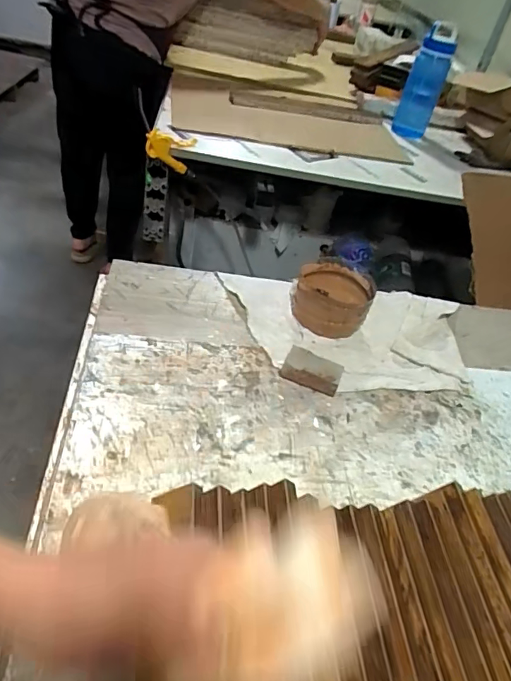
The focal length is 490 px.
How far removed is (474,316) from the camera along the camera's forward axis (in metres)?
0.794

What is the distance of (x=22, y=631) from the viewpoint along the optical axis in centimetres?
25.7

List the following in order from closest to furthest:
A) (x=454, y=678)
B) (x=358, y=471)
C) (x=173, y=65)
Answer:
(x=454, y=678), (x=358, y=471), (x=173, y=65)

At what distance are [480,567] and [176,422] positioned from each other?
311 mm

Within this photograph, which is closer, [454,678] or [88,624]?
[88,624]

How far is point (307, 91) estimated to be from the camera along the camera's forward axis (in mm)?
1575

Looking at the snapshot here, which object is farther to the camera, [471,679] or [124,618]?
[471,679]

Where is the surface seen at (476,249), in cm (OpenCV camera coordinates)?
(40.8, -16.9, 90.3)

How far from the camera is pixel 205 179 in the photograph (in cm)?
133.7

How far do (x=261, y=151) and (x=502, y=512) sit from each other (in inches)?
39.78

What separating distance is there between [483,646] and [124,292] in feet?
1.792

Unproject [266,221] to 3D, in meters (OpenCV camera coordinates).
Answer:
(0.036, -0.391, 1.608)

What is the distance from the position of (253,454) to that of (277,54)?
5.710 ft

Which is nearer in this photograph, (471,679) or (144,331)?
(471,679)

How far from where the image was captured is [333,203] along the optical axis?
1.555 metres

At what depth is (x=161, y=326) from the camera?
62.4cm

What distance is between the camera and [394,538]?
422 mm

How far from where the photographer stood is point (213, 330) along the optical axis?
638 millimetres

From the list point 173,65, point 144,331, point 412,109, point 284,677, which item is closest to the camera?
point 284,677

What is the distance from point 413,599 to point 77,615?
26.0 cm

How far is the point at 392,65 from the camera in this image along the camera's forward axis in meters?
1.609

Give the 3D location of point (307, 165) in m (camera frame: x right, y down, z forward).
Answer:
(0.126, -0.425, 1.187)

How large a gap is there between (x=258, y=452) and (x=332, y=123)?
49.22 inches
